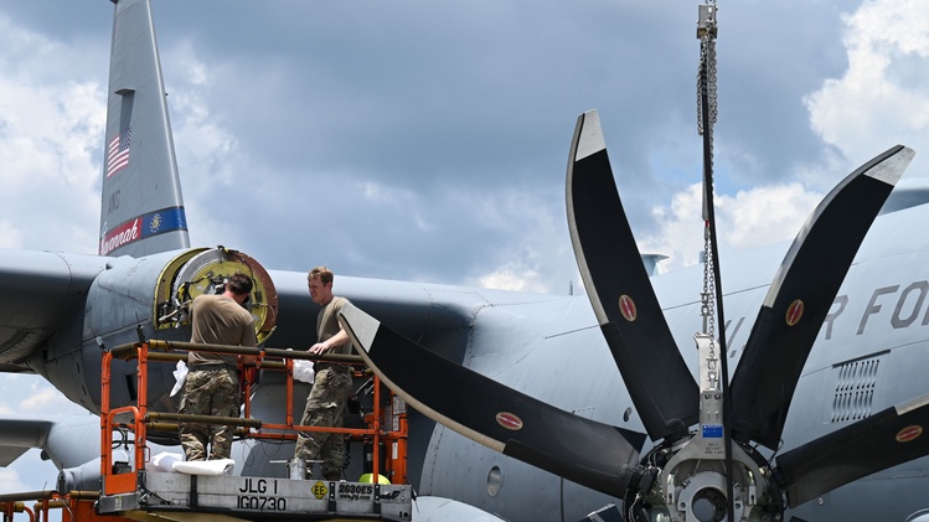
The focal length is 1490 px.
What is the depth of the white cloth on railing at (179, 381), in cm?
1063.3
